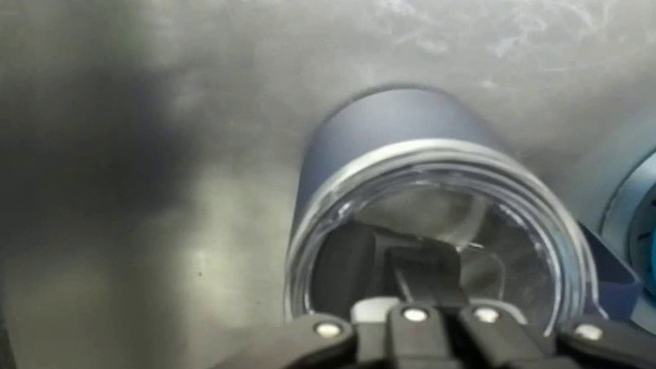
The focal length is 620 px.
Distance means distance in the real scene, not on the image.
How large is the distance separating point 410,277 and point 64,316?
0.239 metres

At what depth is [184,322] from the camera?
319 millimetres

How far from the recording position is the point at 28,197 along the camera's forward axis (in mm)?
298

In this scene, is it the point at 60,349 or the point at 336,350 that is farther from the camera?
the point at 60,349

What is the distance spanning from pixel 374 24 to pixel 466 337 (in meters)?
0.171

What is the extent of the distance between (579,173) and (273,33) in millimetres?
148

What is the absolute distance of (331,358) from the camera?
11.3cm

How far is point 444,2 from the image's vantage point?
0.259 metres

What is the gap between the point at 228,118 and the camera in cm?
28.1

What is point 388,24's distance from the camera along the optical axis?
264 mm

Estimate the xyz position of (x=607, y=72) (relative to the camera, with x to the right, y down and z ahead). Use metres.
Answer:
(0.116, -0.046, 0.265)

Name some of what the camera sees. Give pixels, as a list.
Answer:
- clear lid [512, 250]

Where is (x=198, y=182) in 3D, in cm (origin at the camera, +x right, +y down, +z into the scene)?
(-6.1, -0.1, 29.2)

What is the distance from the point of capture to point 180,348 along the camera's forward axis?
32.4cm

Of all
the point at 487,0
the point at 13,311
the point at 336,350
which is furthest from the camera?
the point at 13,311

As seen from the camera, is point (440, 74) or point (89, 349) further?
point (89, 349)

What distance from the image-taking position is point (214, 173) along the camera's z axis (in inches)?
11.43

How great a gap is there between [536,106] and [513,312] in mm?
160
